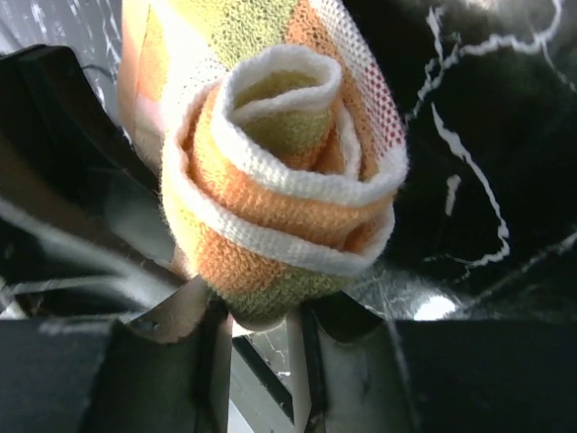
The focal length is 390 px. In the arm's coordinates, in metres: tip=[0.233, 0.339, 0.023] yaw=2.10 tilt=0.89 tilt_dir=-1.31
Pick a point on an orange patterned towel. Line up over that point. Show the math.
Orange patterned towel: at (255, 96)
Going straight down, the gripper lands at: (289, 232)
Offset right in the picture ≈ 0.020 m, after correcting for the viewing angle (in raw pixels, the point is left of the landing spot)
Offset up in the picture ≈ 0.073 m
Picture right, in the arm's axes = (cos(yaw), sin(yaw)) = (cos(2.10), sin(2.10)) = (-0.505, 0.863)
Picture up, in the arm's axes = (-sin(yaw), cos(yaw)) = (-0.863, -0.505)
Move = offset right × picture right + offset up × picture up = 0.020 × (-0.505, 0.863) + 0.073 × (-0.863, -0.505) = (-0.073, -0.020) m
New position = tip + move = (0.233, 0.339) + (-0.073, -0.020) = (0.160, 0.319) m
Length of the move = √((-0.073)² + (-0.020)²) = 0.076 m
Lined up already (within 0.02 m)? 0.076 ≥ 0.02, so no
